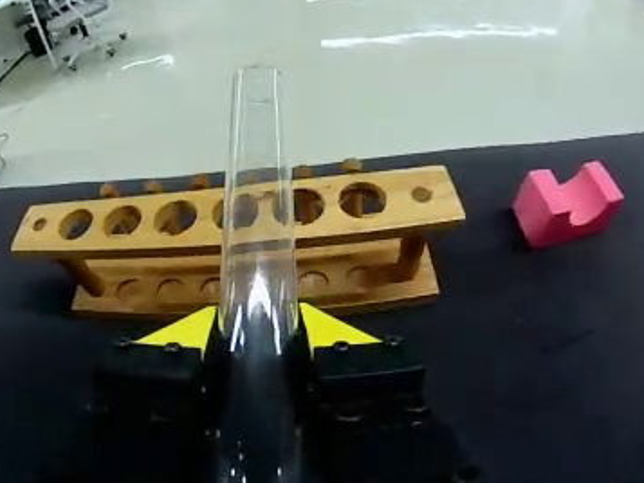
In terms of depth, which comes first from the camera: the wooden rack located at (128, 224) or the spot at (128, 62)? The wooden rack located at (128, 224).
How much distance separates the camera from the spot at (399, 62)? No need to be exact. ~195 centimetres.
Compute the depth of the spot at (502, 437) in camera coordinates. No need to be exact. ~18 centimetres.
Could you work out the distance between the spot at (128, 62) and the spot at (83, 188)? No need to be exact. ~246 centimetres.
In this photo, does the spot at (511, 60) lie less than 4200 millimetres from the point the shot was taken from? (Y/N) Y.
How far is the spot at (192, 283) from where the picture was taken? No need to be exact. ~23 centimetres.
